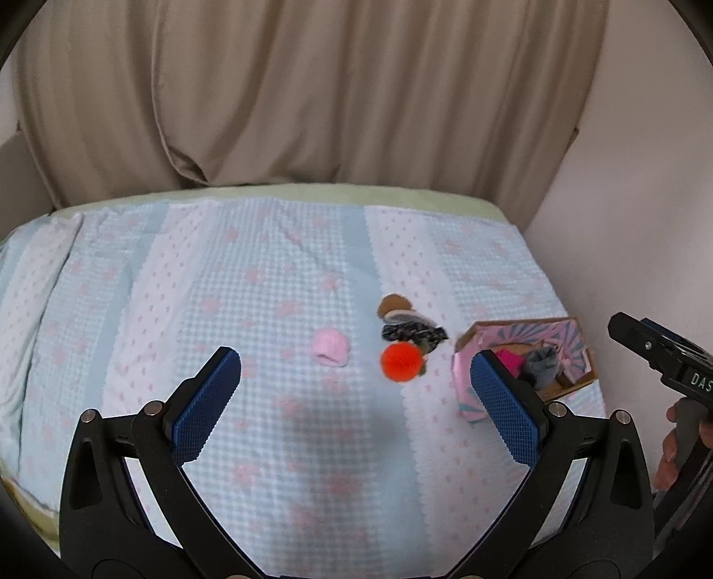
Query: So how far away from us is point (x=175, y=262) in this picture? Round it.
Result: around 56 centimetres
Query: Would you say point (x=587, y=284) lies more than 40 centimetres from where the camera is? True or false?
Result: true
Query: What's the distance to point (x=428, y=122) from the camera position? Round it.
Result: around 75 centimetres
Query: Now find how far point (x=302, y=449) is from point (x=146, y=314). Round it.
Result: around 43 centimetres
Query: Give me the range from the camera to point (x=446, y=358). Round it.
Result: around 52 centimetres
Query: Point (x=146, y=314) and point (x=302, y=449): which is further from the camera?
Result: point (x=146, y=314)
Query: Find the depth of point (x=343, y=377). Round it.
Result: around 47 centimetres
